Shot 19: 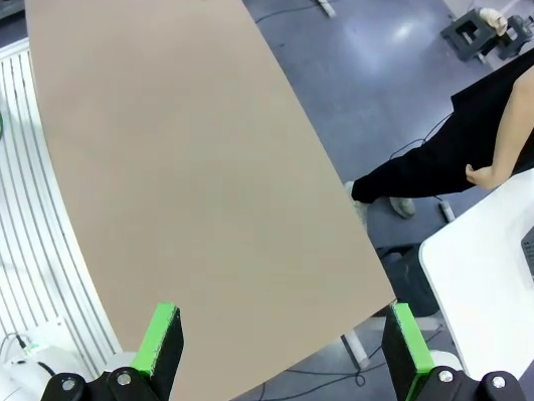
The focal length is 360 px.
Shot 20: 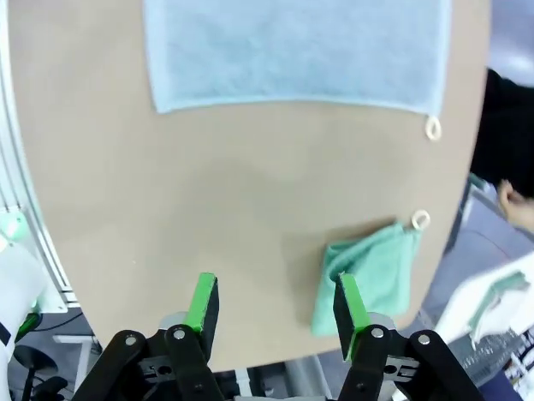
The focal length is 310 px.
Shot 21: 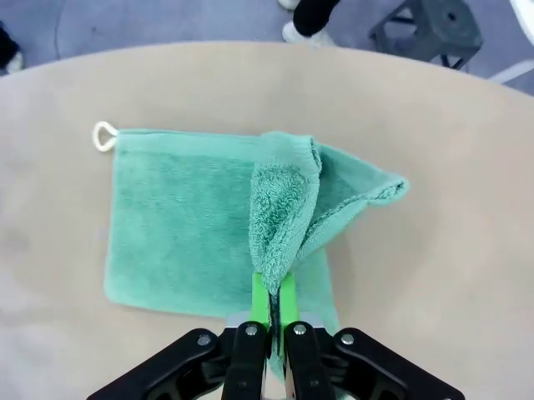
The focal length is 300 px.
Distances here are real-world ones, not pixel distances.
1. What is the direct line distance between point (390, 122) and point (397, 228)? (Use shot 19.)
Around 0.686 meters, point to point.
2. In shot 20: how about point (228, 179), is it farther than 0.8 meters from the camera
no
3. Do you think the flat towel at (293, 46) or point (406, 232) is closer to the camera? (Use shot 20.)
The flat towel at (293, 46) sits closer.
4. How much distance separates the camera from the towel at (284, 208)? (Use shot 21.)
It's roughly 0.135 meters from the lens.
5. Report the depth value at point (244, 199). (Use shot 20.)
0.349 meters, roughly.
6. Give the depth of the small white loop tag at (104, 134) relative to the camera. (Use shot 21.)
Somewhere near 0.267 meters.
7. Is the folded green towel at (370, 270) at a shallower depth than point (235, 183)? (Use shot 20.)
no
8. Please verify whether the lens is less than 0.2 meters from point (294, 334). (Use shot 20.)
no
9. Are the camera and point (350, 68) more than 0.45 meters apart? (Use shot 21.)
no
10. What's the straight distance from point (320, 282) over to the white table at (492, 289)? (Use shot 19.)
Best guess: 0.600 meters.
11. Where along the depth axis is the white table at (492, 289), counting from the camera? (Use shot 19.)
Close to 0.939 meters.
